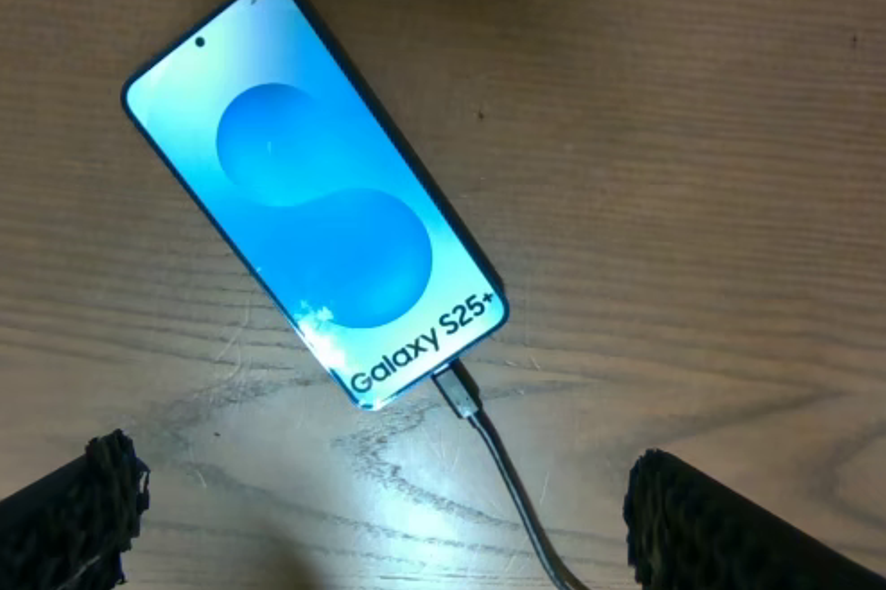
How about the phone at (255, 110), does it exceed 4.8 cm across?
Yes
The phone at (255, 110) length? Answer in centimeters.
15.6 cm
How far is the phone at (255, 110) from me, looking through this camera? Answer in centimeters.
21.2 cm
